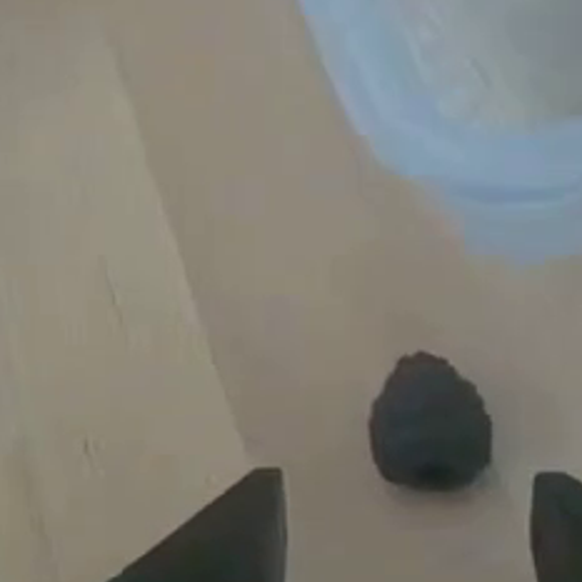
> How far should the jaws open to grab the dark berry? Measure in cm. A rough figure will do.
2 cm
> please estimate depth for the dark berry
Measure in cm. A rough figure will do.
15 cm
